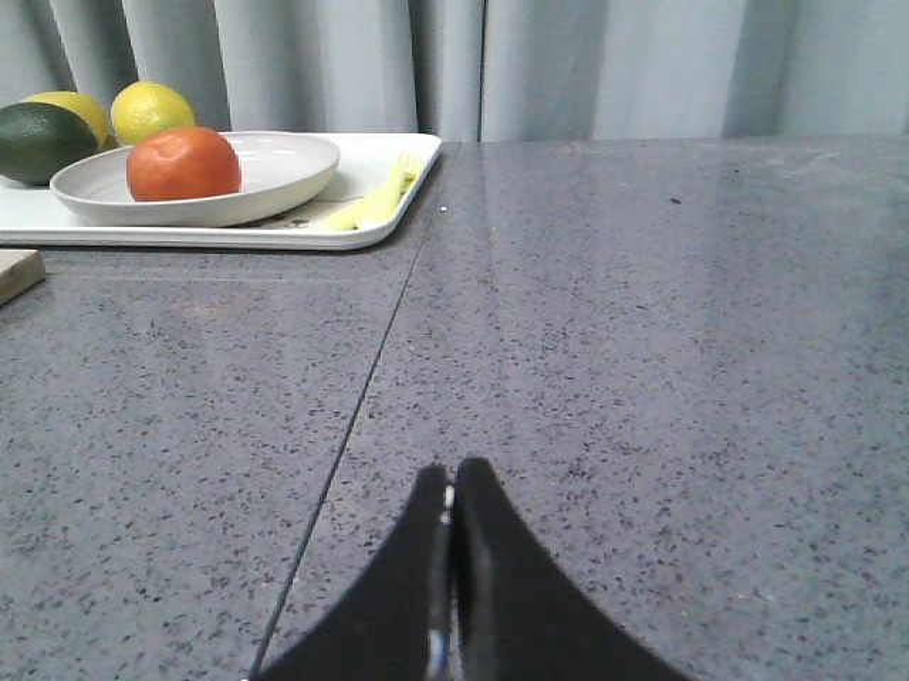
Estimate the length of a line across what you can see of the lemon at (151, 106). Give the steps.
Physical span: about 6.3 cm
Endpoints: (112, 120), (184, 96)
Apparent span = sqrt((184 - 112)^2 + (120 - 96)^2) = 76 px
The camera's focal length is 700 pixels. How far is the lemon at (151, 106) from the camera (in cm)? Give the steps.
Distance = focal length * physical span / apparent span = 700 * 6.3 / 76 = 58.0 cm
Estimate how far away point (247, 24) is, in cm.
66.1
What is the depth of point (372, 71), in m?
0.665
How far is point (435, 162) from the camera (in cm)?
61.6
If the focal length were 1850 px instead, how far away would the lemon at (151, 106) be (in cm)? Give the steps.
Distance = focal length * physical span / apparent span = 1850 * 6.3 / 76 = 153.4 cm
